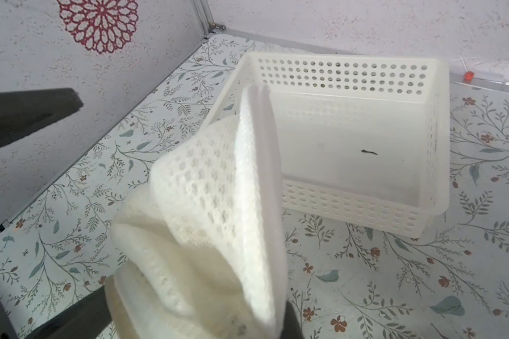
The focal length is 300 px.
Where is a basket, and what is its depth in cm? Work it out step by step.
Position in the image: (361, 111)
Opposite edges: (323, 216), (330, 54)
Apparent size = sqrt((330 - 323)^2 + (216 - 54)^2) = 162 px
Real size: about 26.3 cm
Distance = focal length * real size / apparent size = 300 * 26.3 / 162 = 48.7 cm
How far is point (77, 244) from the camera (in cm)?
49.1
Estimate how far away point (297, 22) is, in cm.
70.3
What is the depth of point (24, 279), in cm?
47.2
